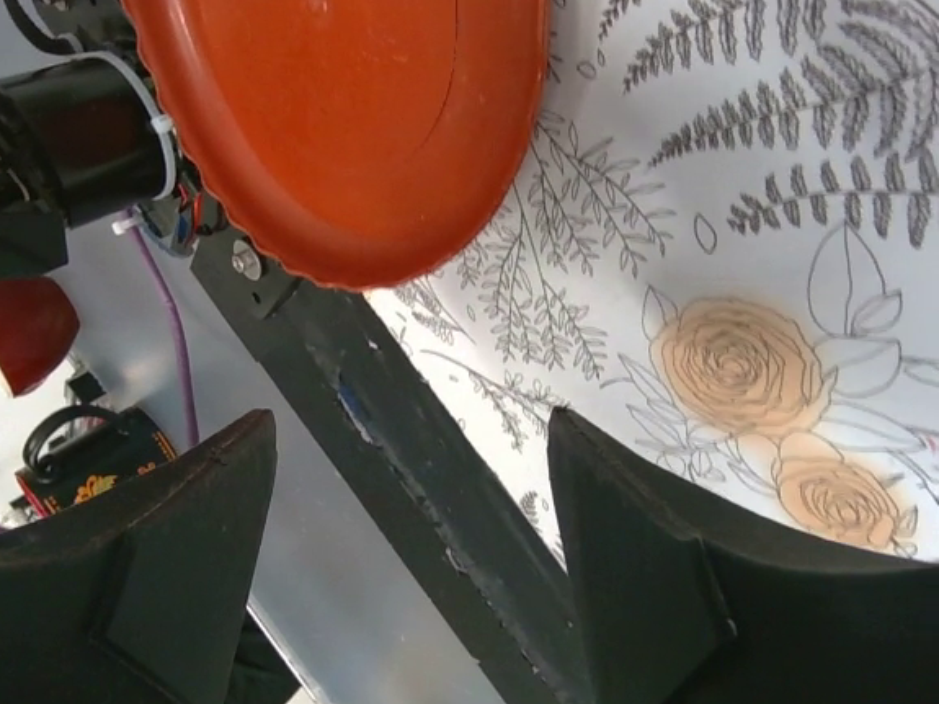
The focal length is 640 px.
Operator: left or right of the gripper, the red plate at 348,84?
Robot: Left
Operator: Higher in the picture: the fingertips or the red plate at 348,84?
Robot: The red plate at 348,84
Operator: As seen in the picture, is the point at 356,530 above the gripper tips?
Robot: Nope
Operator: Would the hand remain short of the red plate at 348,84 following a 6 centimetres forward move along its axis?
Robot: Yep
